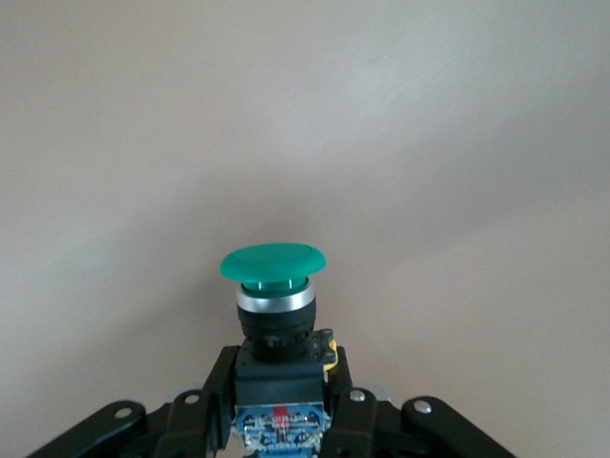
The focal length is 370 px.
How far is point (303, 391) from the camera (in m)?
0.14
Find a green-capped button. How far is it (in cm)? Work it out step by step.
Location: (270, 267)
Edge pixels: (220, 268), (322, 268)
Size in the image = 322 - 220 = 102 px
Real size ≈ 4.0 cm
Depth = focal length × real size / size in the image = 370 × 4.0 / 102 = 14.5 cm
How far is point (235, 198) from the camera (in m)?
0.29
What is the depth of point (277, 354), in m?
0.14
